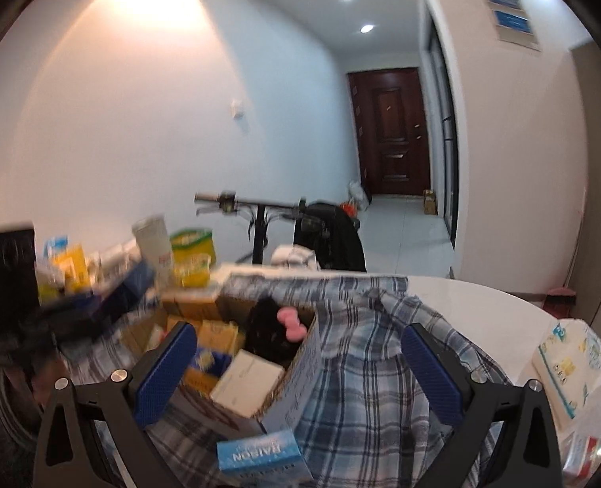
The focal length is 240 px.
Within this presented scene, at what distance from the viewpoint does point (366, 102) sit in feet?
10.93

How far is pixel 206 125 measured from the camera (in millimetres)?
1070

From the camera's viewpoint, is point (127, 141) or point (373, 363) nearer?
point (373, 363)

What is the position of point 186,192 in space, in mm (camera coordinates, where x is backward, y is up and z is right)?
(-1019, 242, -521)

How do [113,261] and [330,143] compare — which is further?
[330,143]

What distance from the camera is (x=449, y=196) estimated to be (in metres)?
2.39

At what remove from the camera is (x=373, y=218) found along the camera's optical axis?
307.5cm

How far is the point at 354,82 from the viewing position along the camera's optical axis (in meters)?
3.25

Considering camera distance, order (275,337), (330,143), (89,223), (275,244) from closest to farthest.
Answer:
(275,337) < (89,223) < (275,244) < (330,143)

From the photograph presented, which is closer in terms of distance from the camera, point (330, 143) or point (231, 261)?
point (231, 261)

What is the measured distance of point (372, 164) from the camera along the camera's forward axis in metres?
3.73

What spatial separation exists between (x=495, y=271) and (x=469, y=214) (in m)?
0.41

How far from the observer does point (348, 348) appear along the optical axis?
0.28 metres

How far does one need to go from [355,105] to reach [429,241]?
253.4cm

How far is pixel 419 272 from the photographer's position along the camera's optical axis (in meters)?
1.77

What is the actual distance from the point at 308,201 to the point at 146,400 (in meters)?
2.17

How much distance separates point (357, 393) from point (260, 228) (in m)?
0.68

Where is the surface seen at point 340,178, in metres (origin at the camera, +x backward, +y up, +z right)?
(-2.998, 0.829, 0.508)

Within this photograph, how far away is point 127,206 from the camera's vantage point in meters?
0.76

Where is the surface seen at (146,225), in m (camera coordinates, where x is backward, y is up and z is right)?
(-0.464, 0.045, -0.341)

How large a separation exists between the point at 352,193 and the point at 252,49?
94.22 inches

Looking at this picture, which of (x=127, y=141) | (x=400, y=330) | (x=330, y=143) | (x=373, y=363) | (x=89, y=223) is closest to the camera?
(x=373, y=363)

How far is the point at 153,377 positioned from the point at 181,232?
62.2 centimetres
